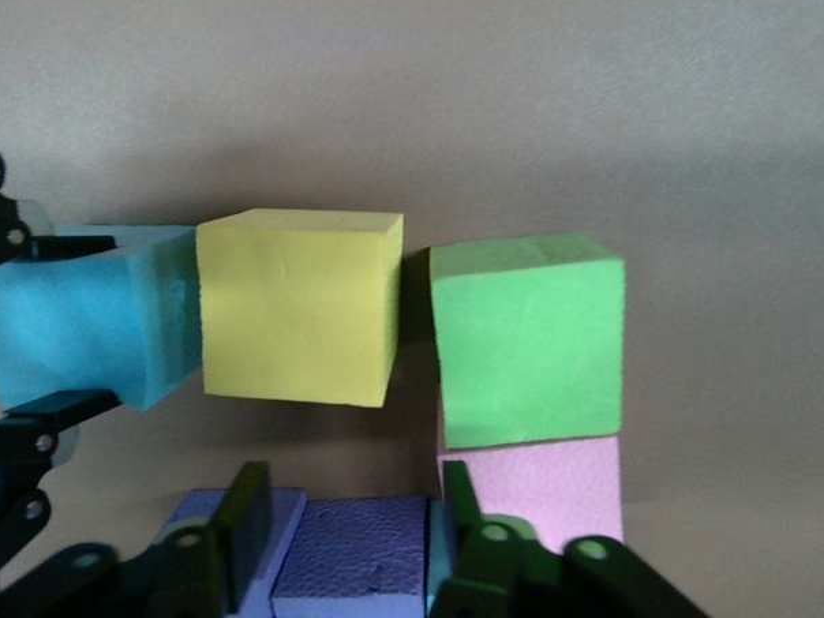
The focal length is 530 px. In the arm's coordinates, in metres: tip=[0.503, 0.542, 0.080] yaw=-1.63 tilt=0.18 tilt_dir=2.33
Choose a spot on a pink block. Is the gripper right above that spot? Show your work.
Pink block: pixel (558, 484)
Spot straight below the gripper: (387, 380)
Offset right in the image ≈ 0.066 m
Offset up in the image ≈ -0.008 m
Image right, in the arm's axes = (cos(yaw), sin(yaw)) = (cos(-1.63), sin(-1.63)) = (-0.059, -0.998)
Image up, in the arm's axes = (-sin(yaw), cos(yaw)) = (0.998, -0.059)
Move = offset right × image right + offset up × image up = 0.066 × (-0.059, -0.998) + (-0.008) × (0.998, -0.059) = (-0.012, -0.065) m
New position = tip + move = (0.503, 0.542) + (-0.012, -0.065) = (0.491, 0.477) m
Length of the move = √((-0.012)² + (-0.065)²) = 0.066 m
Lined up (within 0.02 m)? 0.066 ≥ 0.02, so no
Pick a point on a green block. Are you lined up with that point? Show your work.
Green block: pixel (528, 310)
Spot straight below the gripper: (387, 380)
Offset right in the image ≈ 0.052 m
Offset up in the image ≈ 0.052 m
Image right, in the arm's axes = (cos(yaw), sin(yaw)) = (cos(-1.63), sin(-1.63)) = (-0.059, -0.998)
Image up, in the arm's axes = (-sin(yaw), cos(yaw)) = (0.998, -0.059)
Move = offset right × image right + offset up × image up = 0.052 × (-0.059, -0.998) + 0.052 × (0.998, -0.059) = (0.049, -0.055) m
New position = tip + move = (0.503, 0.542) + (0.049, -0.055) = (0.552, 0.487) m
Length of the move = √(0.049² + (-0.055)²) = 0.074 m
Lined up (within 0.02 m)? 0.074 ≥ 0.02, so no
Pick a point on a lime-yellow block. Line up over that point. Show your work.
Lime-yellow block: pixel (298, 284)
Spot straight below the gripper: (387, 380)
Offset right in the image ≈ -0.022 m
Offset up in the image ≈ 0.060 m
Image right, in the arm's axes = (cos(yaw), sin(yaw)) = (cos(-1.63), sin(-1.63)) = (-0.059, -0.998)
Image up, in the arm's axes = (-sin(yaw), cos(yaw)) = (0.998, -0.059)
Move = offset right × image right + offset up × image up = -0.022 × (-0.059, -0.998) + 0.060 × (0.998, -0.059) = (0.061, 0.018) m
New position = tip + move = (0.503, 0.542) + (0.061, 0.018) = (0.564, 0.560) m
Length of the move = √(0.061² + 0.018²) = 0.064 m
Lined up before the move (within 0.02 m)? 0.064 ≥ 0.02, so no
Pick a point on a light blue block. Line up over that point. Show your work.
Light blue block: pixel (109, 318)
Spot straight below the gripper: (387, 380)
Offset right in the image ≈ -0.091 m
Offset up in the image ≈ 0.046 m
Image right, in the arm's axes = (cos(yaw), sin(yaw)) = (cos(-1.63), sin(-1.63)) = (-0.059, -0.998)
Image up, in the arm's axes = (-sin(yaw), cos(yaw)) = (0.998, -0.059)
Move = offset right × image right + offset up × image up = -0.091 × (-0.059, -0.998) + 0.046 × (0.998, -0.059) = (0.051, 0.088) m
New position = tip + move = (0.503, 0.542) + (0.051, 0.088) = (0.554, 0.630) m
Length of the move = √(0.051² + 0.088²) = 0.102 m
Lined up before the move (within 0.02 m)? 0.102 ≥ 0.02, so no
